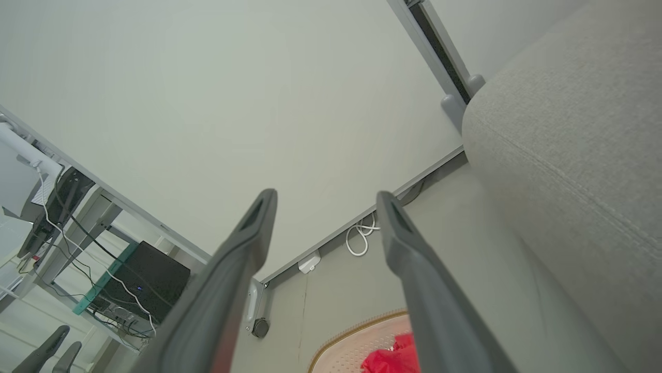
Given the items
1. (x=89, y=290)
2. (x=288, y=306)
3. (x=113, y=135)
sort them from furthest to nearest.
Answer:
(x=89, y=290) → (x=288, y=306) → (x=113, y=135)

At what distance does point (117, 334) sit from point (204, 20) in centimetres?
213.9

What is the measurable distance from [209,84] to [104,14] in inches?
10.86

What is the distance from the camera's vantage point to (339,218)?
0.901 meters

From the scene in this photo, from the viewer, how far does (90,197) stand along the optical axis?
0.905 meters

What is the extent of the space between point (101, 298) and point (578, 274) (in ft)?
7.229

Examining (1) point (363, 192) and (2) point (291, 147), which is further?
(1) point (363, 192)

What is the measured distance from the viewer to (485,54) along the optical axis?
640mm

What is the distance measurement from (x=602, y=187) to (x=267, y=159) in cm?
71.6

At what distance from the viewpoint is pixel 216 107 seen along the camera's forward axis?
69.3 cm

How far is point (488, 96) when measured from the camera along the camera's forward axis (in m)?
0.383

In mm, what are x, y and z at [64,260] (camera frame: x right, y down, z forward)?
(-1251, 360, 1146)

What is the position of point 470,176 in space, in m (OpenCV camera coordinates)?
(0.435, -0.025, 0.771)

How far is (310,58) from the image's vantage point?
25.03 inches

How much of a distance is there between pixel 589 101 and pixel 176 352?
362mm

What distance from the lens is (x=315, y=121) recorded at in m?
0.719

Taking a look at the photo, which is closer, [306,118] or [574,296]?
[574,296]

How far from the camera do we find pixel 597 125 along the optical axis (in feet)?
0.715

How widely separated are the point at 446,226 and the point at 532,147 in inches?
18.91

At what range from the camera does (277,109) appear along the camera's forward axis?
0.699 m

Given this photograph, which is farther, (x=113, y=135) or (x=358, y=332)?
(x=113, y=135)

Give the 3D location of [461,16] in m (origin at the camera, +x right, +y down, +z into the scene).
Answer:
(0.320, -0.405, 0.595)

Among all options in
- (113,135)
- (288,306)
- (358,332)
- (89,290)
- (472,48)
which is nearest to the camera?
(358,332)
